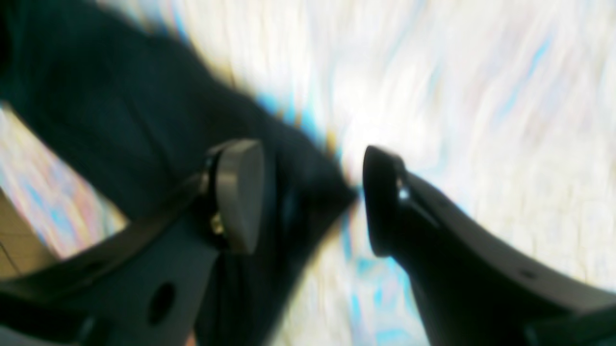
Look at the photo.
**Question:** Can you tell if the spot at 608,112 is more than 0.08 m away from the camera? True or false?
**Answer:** true

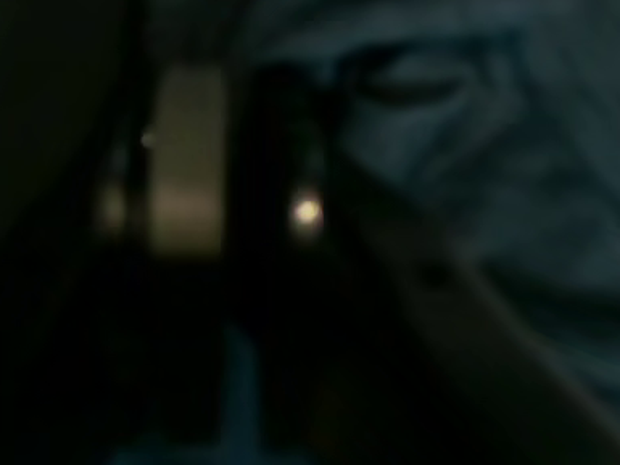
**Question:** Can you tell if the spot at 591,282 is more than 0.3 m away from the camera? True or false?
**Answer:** false

